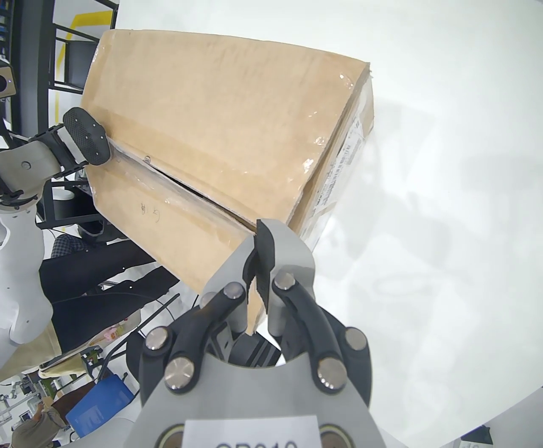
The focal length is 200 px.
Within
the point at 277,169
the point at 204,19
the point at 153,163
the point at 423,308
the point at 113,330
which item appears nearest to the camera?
the point at 277,169

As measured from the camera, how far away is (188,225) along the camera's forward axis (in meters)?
0.199

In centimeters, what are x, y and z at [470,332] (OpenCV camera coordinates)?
(26.6, 14.2, 24.1)

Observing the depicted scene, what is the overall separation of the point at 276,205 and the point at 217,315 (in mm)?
79

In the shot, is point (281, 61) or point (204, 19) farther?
point (204, 19)

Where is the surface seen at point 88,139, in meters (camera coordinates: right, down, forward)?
(-0.189, -0.088, 0.208)

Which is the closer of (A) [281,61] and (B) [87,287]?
(A) [281,61]

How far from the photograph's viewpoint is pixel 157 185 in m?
0.204

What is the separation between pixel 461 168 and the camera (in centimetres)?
21.5

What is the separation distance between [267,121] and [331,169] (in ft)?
0.203

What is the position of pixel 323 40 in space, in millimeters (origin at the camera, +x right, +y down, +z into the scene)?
(79, -243, 257)

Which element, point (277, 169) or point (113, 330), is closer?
point (277, 169)

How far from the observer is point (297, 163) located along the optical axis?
0.130m

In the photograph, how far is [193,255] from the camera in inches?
8.28

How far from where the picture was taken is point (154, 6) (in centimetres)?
37.8

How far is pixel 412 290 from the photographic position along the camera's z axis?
0.874ft

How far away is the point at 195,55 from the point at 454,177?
296 mm

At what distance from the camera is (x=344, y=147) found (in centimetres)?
15.9

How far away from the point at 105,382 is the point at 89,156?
1598 mm

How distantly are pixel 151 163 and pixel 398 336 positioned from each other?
0.386m

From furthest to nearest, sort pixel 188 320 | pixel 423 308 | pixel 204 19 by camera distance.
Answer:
pixel 204 19, pixel 423 308, pixel 188 320

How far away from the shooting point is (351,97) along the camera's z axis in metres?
0.119

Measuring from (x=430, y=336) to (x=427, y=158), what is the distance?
0.237 m
